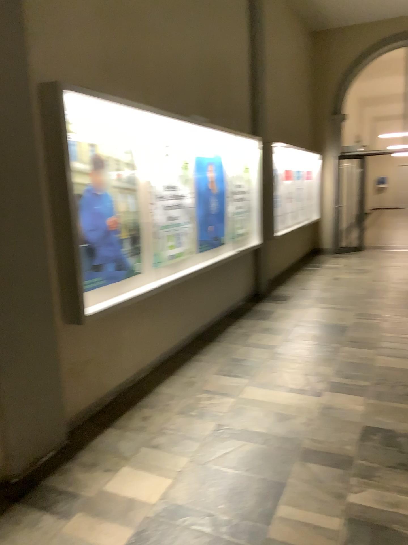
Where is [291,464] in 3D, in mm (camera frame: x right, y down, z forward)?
(500, 1121, 2561)

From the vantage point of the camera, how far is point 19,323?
246 centimetres

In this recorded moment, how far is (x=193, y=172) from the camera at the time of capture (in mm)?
4422

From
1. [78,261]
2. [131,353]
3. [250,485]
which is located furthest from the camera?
[131,353]

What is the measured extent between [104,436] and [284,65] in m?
2.52

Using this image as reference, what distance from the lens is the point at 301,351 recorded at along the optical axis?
4270mm

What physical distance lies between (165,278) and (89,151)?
1.40 metres

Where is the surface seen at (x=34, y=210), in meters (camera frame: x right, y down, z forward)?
(-0.95, -0.31, 2.52)

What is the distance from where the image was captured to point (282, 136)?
239cm

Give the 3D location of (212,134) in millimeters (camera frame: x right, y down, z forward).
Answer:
(98, -1381, 4711)

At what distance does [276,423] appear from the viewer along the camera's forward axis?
301 centimetres

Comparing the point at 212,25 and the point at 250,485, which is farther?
the point at 212,25

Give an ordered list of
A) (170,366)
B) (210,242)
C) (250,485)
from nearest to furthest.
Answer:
(250,485)
(170,366)
(210,242)

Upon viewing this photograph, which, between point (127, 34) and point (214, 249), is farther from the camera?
point (214, 249)

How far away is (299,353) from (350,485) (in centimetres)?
190

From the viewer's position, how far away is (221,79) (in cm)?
498

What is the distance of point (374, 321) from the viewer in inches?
195

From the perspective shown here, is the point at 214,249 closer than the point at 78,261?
No

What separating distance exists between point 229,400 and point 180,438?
2.01 feet

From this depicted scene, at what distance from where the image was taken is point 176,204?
4.14m

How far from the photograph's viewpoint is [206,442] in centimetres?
281

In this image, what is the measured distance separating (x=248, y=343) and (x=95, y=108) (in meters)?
2.70

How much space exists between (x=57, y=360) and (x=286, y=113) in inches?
76.2
